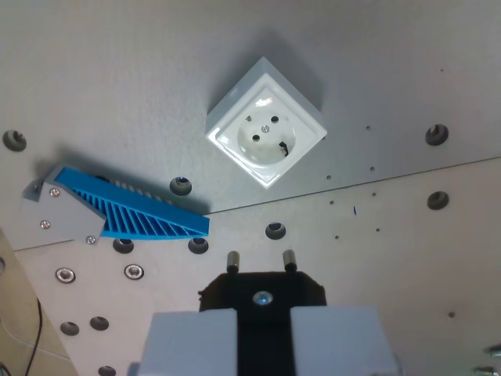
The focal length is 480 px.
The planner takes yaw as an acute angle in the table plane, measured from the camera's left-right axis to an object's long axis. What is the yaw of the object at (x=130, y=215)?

23 deg.

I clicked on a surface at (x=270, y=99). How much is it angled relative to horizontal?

4 deg.

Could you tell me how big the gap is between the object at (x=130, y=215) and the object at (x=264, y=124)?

66 millimeters.

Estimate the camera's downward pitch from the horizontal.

63 deg.

